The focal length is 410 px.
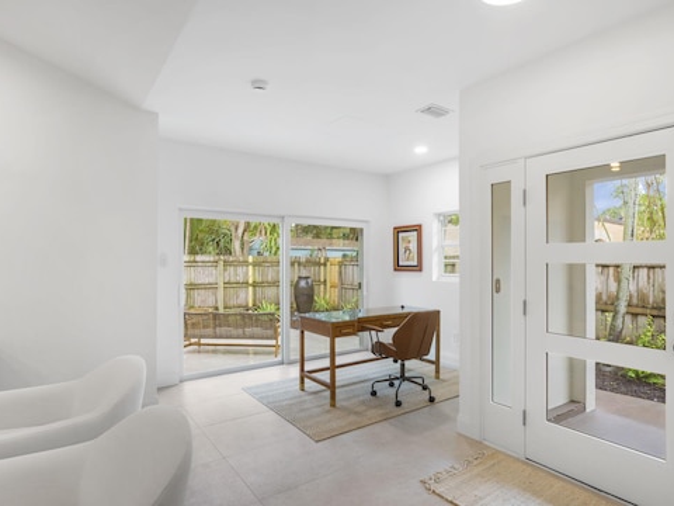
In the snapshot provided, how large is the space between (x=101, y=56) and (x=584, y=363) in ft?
12.2

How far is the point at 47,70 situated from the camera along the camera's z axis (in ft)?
10.1

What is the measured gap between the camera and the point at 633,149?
7.20ft

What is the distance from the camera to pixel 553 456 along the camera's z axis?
2.52 m

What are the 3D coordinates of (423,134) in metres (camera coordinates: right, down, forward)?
(0.90, -1.23, 4.23)

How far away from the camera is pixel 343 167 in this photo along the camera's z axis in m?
5.81

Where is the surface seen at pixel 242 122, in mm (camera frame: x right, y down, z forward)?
(-898, -1237, 3964)

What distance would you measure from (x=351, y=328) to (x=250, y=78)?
2.37 metres

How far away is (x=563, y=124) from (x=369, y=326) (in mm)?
2525

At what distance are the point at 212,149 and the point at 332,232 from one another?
1.93 metres

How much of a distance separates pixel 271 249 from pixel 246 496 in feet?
10.9

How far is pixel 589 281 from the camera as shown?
244 cm

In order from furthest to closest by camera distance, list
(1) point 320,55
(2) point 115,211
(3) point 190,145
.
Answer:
(3) point 190,145, (2) point 115,211, (1) point 320,55

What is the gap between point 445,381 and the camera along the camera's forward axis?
4.52 m

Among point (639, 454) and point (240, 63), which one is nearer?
point (639, 454)

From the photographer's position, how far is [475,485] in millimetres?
2415

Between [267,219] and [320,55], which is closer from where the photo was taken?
[320,55]

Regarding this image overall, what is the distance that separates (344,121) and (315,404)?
267 centimetres

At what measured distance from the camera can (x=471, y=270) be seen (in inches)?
119

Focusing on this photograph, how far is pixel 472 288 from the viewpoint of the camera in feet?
9.89

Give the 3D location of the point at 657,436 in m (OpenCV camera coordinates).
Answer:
(1.70, 0.97, 2.11)

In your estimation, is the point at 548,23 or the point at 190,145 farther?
the point at 190,145

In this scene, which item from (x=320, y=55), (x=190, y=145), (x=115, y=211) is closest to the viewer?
(x=320, y=55)
